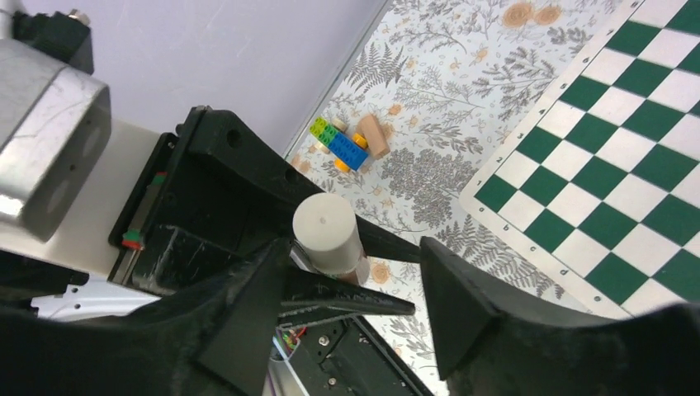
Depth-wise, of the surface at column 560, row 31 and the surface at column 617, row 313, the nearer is the surface at column 617, row 313.
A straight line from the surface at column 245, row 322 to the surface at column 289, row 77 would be 66.6 centimeters long.
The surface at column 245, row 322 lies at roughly 9.9 centimeters from the camera.
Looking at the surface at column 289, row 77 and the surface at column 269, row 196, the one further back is the surface at column 289, row 77.
